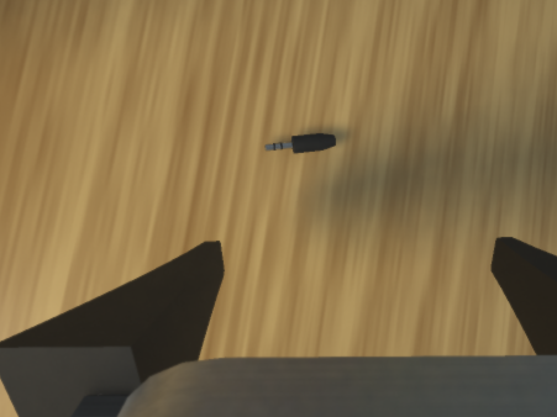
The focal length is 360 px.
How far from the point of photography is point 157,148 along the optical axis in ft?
0.579

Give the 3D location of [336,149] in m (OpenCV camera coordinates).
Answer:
(0.030, -0.031, 0.183)

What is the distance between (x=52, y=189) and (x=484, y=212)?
8.50 inches

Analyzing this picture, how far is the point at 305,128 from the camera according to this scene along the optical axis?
0.596 feet

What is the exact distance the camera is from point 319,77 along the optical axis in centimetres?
18.1

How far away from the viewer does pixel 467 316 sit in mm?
191

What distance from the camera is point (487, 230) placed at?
0.191 metres

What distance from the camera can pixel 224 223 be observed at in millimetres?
180

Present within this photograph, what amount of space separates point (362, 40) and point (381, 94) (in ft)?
0.101

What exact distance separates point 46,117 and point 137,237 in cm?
6.8

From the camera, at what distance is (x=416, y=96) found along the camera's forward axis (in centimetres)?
18.6

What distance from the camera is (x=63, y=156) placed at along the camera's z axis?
0.174m

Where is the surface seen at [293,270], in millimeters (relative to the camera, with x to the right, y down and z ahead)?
(8, 31, 183)

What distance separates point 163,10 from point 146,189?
0.287 ft
